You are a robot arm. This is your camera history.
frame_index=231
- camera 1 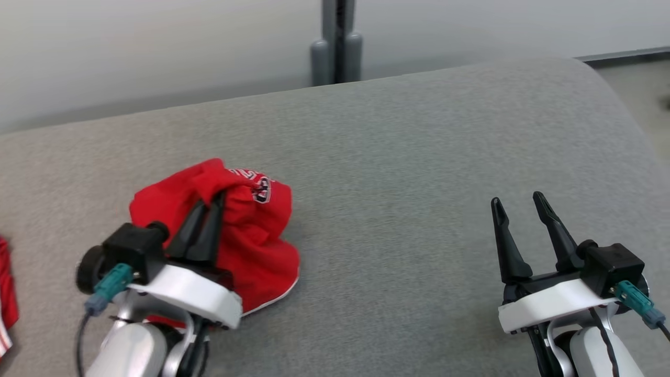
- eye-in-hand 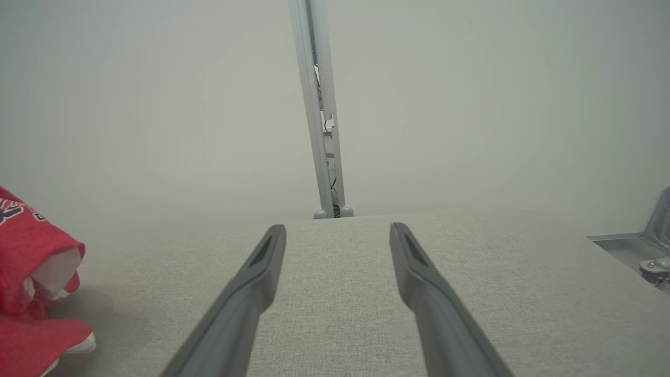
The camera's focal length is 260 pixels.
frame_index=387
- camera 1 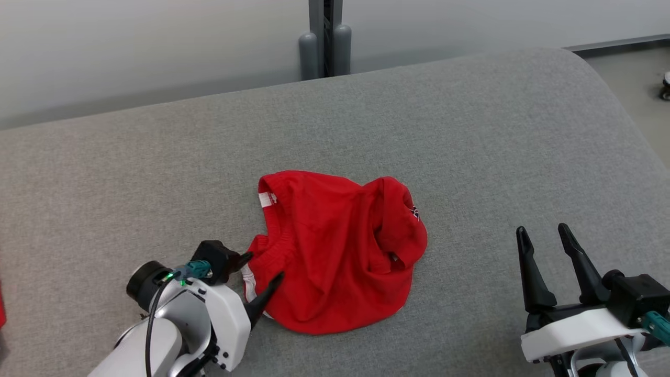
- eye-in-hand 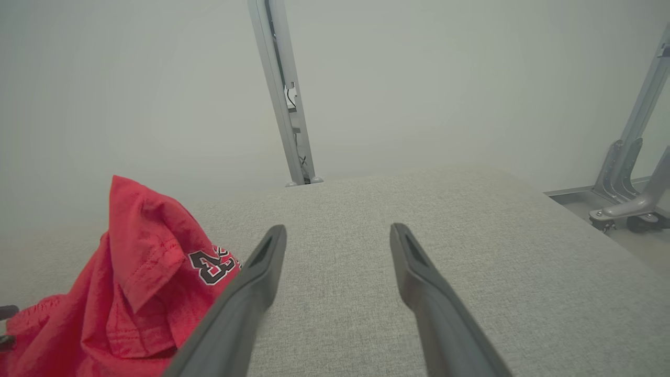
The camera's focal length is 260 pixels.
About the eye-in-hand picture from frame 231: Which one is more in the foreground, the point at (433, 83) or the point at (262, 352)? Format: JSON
{"answer": "point at (262, 352)"}

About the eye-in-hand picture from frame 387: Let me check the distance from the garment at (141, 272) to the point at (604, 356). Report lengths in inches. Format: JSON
{"answer_in": 12.0}

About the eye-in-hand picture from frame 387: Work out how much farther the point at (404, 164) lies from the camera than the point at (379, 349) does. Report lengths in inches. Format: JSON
{"answer_in": 22.5}

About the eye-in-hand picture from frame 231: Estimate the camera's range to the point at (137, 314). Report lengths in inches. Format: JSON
{"answer_in": 10.9}

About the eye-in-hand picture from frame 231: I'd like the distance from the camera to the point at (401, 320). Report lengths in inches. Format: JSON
{"answer_in": 9.4}

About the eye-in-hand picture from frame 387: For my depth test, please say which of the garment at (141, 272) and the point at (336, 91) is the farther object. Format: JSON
{"answer": "point at (336, 91)"}

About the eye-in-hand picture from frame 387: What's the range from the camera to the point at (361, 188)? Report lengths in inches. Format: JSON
{"answer_in": 16.3}

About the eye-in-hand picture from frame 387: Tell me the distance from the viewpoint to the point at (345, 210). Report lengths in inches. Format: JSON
{"answer_in": 14.0}

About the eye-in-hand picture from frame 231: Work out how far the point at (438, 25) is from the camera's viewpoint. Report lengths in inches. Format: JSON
{"answer_in": 21.6}

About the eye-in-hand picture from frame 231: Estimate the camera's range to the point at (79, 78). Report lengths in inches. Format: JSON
{"answer_in": 23.7}

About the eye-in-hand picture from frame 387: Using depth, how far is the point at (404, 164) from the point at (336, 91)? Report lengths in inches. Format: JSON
{"answer_in": 11.1}

